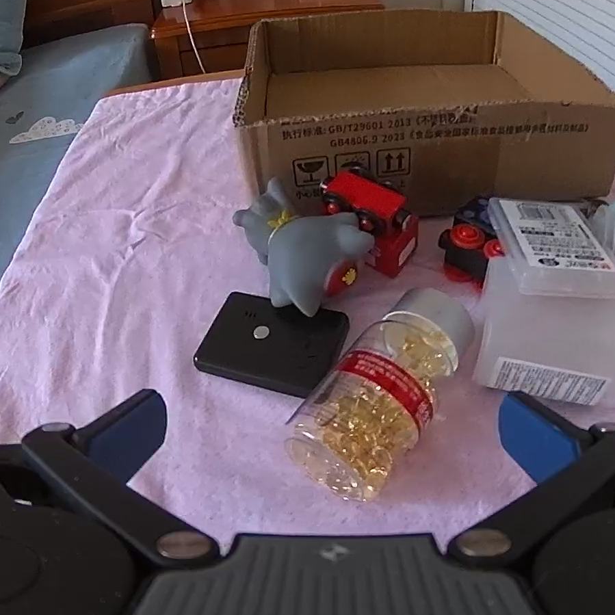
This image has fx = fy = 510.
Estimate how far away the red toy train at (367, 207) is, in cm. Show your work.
Actual size ~ 6.2 cm
Edges: (338, 172), (408, 258)
Size in pixels = sqrt((408 - 338)**2 + (258 - 172)**2) = 111 px
Distance from the camera = focal length * actual size / size in pixels = 510 * 6.2 / 111 = 28.5 cm
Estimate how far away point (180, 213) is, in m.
0.34
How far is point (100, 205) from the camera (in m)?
0.36
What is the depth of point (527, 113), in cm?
27.7
